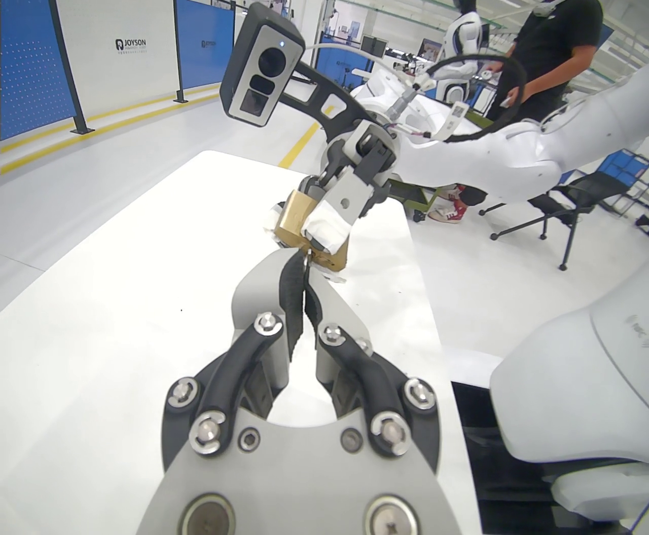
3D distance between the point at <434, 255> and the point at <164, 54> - 329.9cm
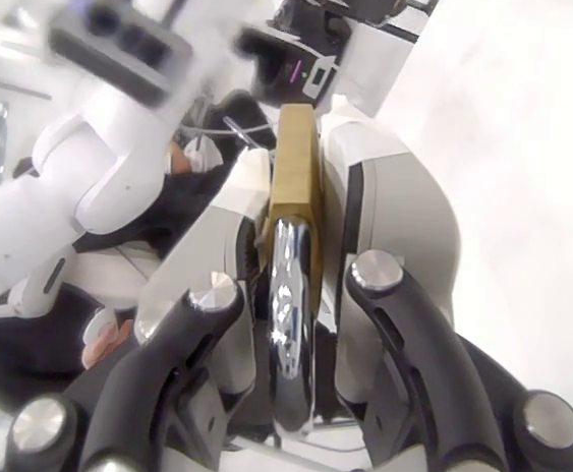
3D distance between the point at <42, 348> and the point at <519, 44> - 110.7cm
